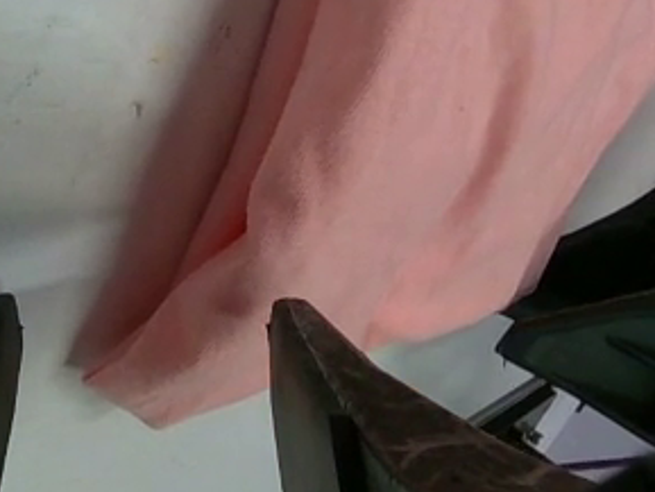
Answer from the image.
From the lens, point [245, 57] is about 16.0 centimeters away.
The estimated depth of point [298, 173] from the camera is 15.5 centimeters.
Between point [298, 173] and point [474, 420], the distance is 40.8 centimeters.
